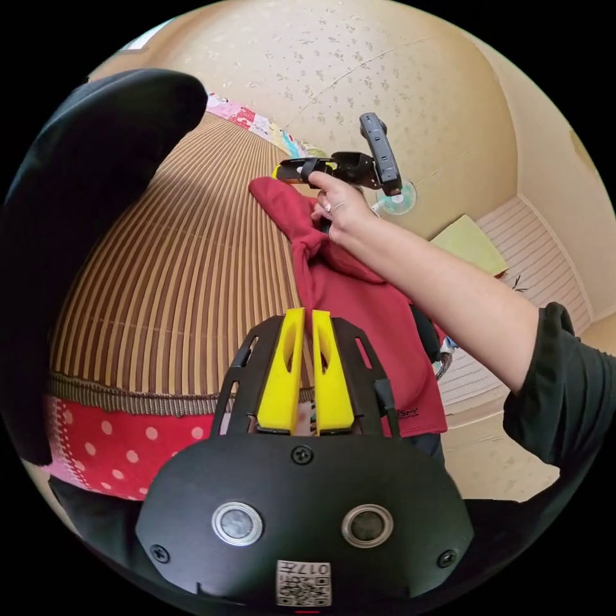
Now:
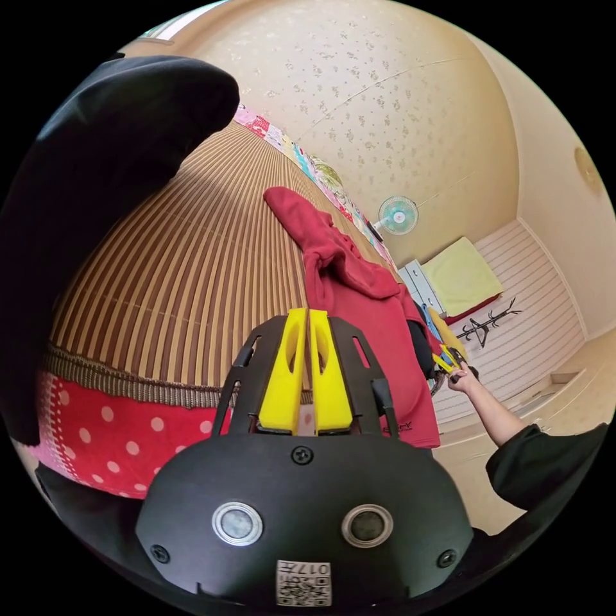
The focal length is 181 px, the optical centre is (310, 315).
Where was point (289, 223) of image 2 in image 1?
[275, 214]
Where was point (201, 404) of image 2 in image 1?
[190, 412]
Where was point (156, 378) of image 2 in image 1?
[145, 392]
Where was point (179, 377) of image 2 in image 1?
[166, 389]
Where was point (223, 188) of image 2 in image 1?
[204, 187]
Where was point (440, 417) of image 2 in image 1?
[448, 398]
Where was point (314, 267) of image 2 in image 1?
[301, 257]
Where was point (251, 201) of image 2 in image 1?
[236, 196]
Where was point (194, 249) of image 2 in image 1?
[173, 256]
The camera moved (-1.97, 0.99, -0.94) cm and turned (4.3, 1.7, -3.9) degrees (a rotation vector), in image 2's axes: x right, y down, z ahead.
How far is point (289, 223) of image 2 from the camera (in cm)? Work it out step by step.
In image 1: (275, 214)
Lens distortion: too large to triangulate
Estimated depth ~ 32.0 cm
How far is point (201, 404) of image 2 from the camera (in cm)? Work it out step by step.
In image 1: (190, 412)
Lens distortion: too large to triangulate
Estimated depth ~ 10.8 cm
